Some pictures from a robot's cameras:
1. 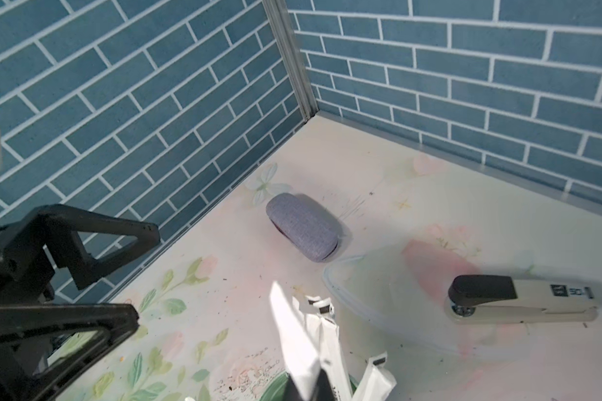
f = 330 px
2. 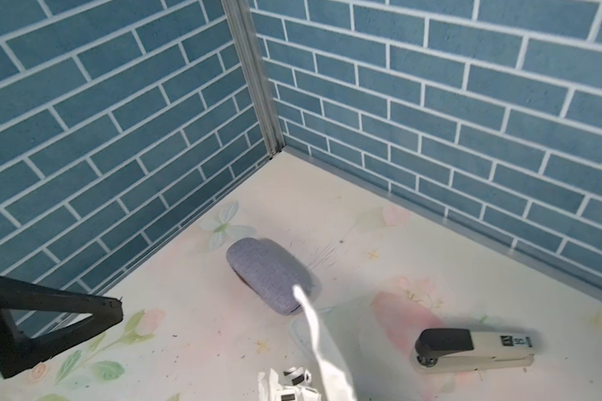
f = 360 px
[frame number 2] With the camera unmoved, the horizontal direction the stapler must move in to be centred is left.
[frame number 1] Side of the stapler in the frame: right.
